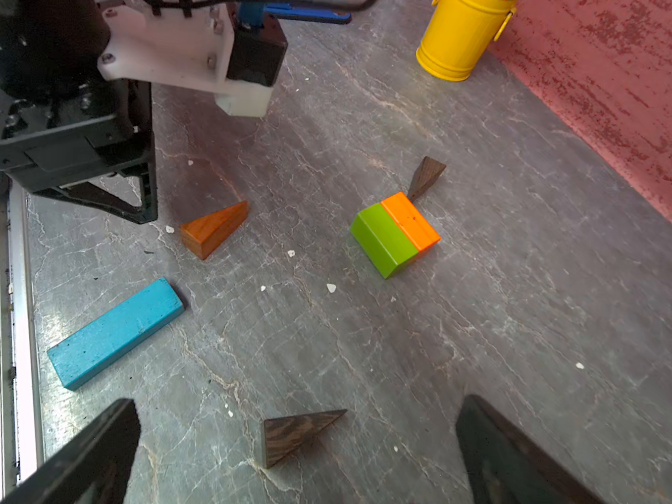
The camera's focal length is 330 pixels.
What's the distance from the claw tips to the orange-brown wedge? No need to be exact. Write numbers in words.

twenty-one centimetres

